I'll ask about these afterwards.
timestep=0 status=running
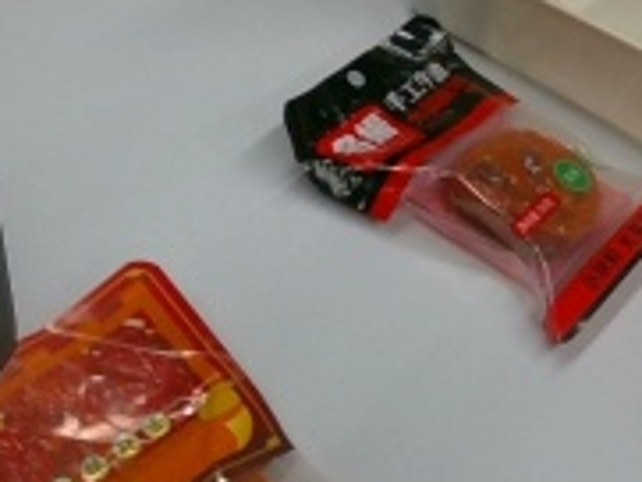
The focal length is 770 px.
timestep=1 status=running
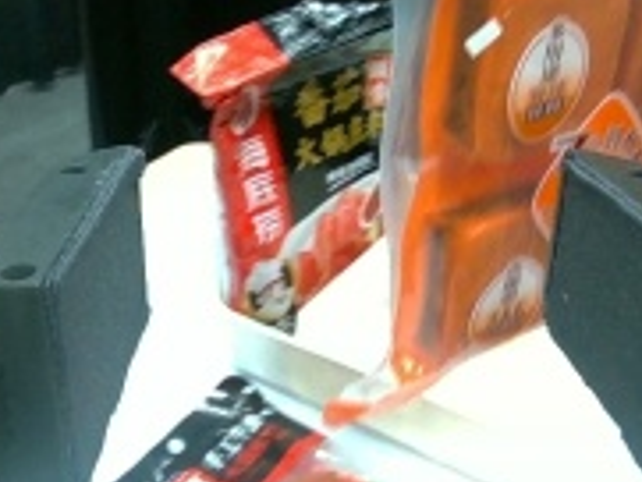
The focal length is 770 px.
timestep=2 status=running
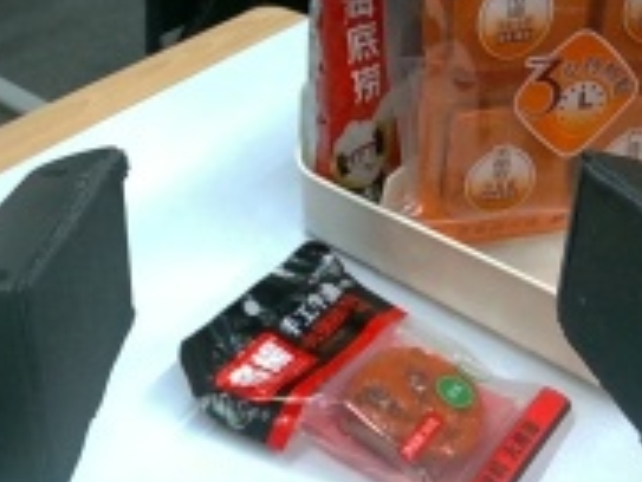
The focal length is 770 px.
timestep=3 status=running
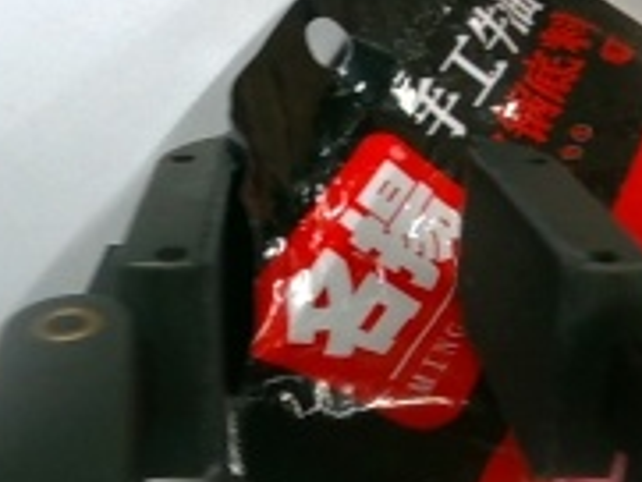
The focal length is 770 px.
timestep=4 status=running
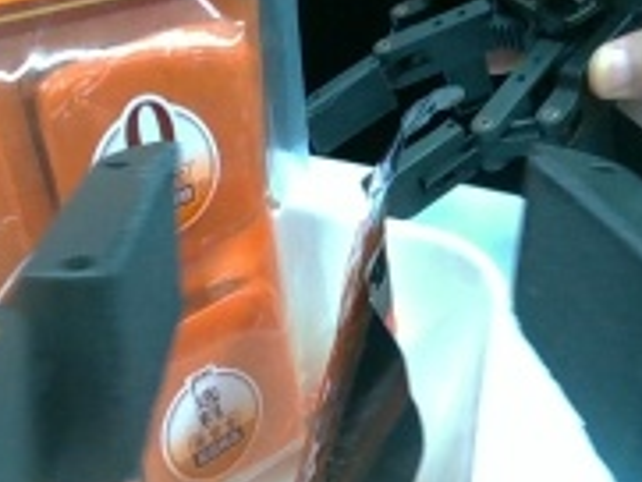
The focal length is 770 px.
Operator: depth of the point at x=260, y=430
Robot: The point at x=260, y=430 sits about 23.9 cm away.
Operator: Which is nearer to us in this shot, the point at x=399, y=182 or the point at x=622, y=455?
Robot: The point at x=622, y=455.
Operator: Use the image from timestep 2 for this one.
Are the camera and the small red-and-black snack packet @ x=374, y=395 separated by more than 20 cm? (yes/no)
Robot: Yes.
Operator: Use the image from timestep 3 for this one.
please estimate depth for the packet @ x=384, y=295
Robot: I'd say 10.0 cm.
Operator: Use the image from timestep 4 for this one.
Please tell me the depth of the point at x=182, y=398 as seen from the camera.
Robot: About 21.8 cm from the camera.
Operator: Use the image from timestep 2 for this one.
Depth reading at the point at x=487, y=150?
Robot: The point at x=487, y=150 sits about 37.4 cm away.
